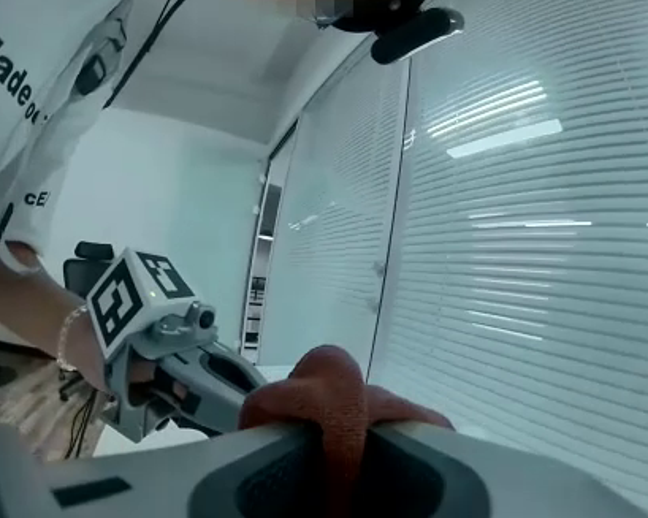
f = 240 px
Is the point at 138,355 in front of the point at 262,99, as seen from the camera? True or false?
True.
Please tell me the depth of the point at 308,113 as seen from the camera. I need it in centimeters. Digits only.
155.6
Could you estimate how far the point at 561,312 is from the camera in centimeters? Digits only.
25.7
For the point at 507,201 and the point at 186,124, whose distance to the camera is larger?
point at 186,124
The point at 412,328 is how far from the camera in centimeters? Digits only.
51.5
